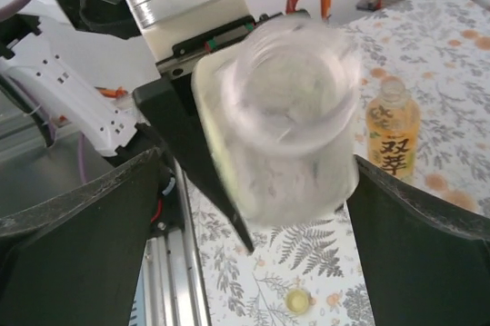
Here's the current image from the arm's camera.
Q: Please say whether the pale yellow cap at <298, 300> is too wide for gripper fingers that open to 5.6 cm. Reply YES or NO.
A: NO
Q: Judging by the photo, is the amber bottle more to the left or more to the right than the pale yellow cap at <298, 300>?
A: right
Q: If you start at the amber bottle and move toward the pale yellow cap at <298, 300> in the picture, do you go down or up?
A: down
